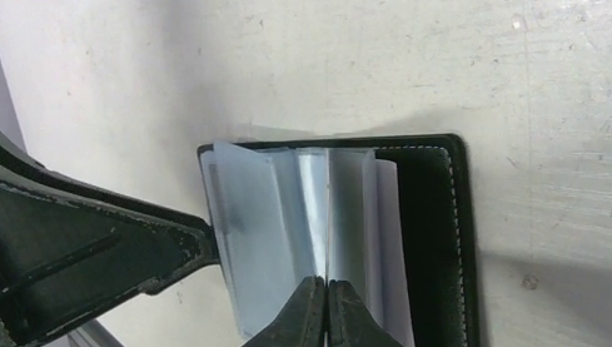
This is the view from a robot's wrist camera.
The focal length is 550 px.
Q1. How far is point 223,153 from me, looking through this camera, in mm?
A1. 244 mm, roughly.

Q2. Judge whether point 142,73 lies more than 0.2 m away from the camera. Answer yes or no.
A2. yes

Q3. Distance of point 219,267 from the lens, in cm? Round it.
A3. Somewhere near 30 cm.

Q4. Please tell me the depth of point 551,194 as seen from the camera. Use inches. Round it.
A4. Close to 5 in.

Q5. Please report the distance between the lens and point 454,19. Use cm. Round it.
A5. It's about 14 cm away.

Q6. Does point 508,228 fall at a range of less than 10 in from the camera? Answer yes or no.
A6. yes

